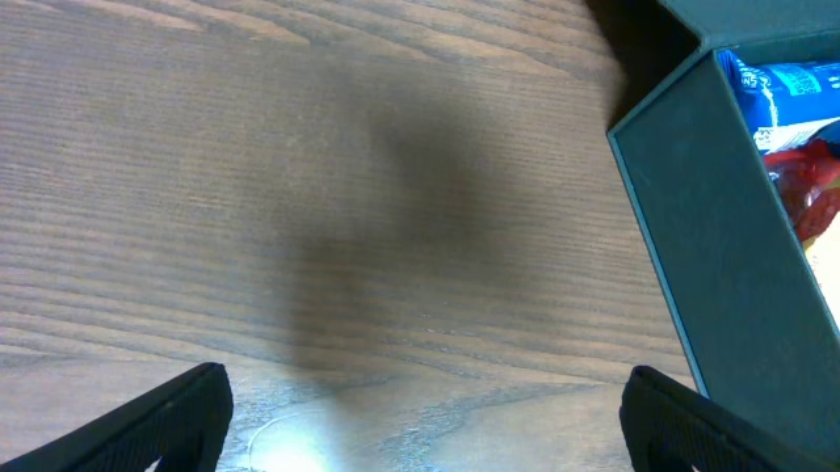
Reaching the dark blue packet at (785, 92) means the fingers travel 16.5 centimetres right, 4.7 centimetres up and 13.0 centimetres forward.
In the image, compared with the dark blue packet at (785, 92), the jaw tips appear lower.
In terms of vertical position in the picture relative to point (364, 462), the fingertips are further up.
